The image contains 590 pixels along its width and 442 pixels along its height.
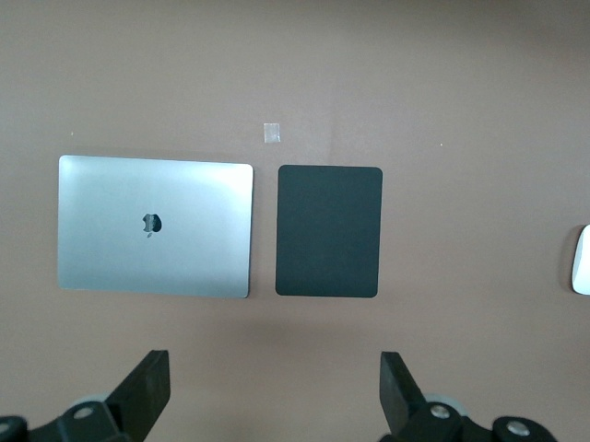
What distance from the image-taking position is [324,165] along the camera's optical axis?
0.559 m

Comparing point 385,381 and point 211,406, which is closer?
point 385,381

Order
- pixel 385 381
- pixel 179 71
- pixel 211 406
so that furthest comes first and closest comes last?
pixel 211 406
pixel 179 71
pixel 385 381

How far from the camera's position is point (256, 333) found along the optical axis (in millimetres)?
578

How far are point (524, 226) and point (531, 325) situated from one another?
0.163 m

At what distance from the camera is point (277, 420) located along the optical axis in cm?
58.8

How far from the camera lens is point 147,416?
0.425 ft

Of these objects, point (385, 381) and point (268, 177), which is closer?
point (385, 381)

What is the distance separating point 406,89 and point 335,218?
228 mm

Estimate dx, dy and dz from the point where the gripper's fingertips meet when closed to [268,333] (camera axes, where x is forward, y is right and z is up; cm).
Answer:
(41.4, -3.7, -11.4)

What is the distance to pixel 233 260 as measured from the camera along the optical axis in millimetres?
559

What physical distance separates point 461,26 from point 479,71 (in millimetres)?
74

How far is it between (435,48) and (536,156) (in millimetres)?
231

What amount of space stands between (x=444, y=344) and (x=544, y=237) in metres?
0.234

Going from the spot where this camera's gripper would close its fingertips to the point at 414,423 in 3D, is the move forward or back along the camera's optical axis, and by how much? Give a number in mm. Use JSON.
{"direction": "back", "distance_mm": 64}

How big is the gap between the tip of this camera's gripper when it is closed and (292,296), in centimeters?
41.3

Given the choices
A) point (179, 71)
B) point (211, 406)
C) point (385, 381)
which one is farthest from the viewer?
point (211, 406)

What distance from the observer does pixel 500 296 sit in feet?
1.876

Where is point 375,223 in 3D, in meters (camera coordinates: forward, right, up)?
(0.565, 0.123, 0.003)

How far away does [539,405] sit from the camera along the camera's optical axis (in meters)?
0.584

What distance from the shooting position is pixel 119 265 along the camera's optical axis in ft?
1.840

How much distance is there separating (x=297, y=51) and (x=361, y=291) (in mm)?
389

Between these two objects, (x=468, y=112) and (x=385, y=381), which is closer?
(x=385, y=381)

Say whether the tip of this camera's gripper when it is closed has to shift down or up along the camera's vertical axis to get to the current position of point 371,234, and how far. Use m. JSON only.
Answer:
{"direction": "up", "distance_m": 0.047}

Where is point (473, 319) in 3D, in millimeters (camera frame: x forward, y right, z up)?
(575, 284, -152)

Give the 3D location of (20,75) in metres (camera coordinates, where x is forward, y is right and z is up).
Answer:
(0.553, -0.432, 0.233)

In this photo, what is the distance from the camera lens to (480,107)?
55.1 centimetres
